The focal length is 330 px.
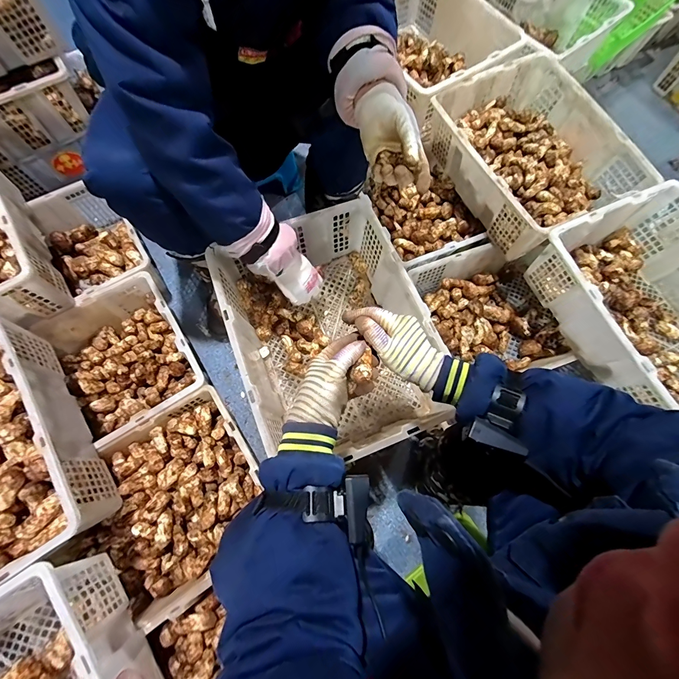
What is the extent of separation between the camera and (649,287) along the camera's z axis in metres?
0.846

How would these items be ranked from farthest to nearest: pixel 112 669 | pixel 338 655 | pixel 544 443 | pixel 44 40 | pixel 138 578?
pixel 44 40
pixel 138 578
pixel 112 669
pixel 544 443
pixel 338 655

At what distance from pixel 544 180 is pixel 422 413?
647 mm

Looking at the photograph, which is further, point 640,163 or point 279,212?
point 279,212

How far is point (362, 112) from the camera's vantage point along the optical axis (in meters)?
0.499

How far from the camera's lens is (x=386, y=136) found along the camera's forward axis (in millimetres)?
501

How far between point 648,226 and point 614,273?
0.142m

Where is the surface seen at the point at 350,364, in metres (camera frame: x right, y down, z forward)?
(0.013, 0.031, 0.414)

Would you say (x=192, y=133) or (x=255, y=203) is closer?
(x=192, y=133)

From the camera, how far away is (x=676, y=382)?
0.733 m

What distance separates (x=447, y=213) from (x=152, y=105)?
83.2 cm

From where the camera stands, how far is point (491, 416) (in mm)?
402

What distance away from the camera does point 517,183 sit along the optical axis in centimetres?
82.2

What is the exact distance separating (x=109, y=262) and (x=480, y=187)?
103.9 cm

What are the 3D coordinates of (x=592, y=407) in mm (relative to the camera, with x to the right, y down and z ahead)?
(273, 74, 355)

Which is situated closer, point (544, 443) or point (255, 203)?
point (544, 443)

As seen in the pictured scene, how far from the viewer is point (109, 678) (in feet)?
1.541

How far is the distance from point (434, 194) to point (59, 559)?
136.4 cm

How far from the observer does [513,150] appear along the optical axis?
87.2cm

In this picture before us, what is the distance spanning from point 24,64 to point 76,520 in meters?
1.118

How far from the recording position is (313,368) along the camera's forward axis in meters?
0.423

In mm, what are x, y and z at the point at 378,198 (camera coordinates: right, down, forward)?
(115, -419, 976)

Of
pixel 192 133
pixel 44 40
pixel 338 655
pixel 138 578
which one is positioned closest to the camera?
pixel 338 655
